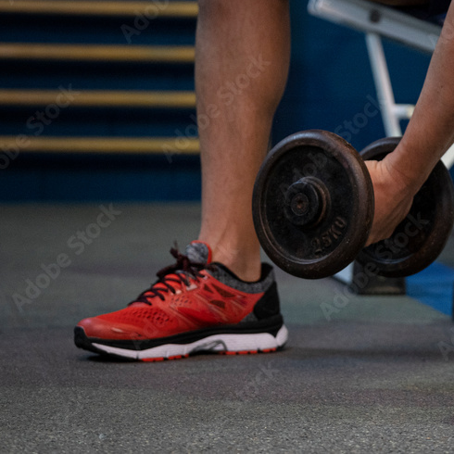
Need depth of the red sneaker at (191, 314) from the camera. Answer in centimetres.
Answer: 174.2 centimetres.
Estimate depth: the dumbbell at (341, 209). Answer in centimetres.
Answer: 158.7 centimetres.
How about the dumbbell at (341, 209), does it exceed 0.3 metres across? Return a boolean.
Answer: False
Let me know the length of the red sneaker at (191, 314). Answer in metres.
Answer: 0.269 metres.
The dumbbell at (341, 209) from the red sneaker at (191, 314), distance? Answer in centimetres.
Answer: 29.2 centimetres.
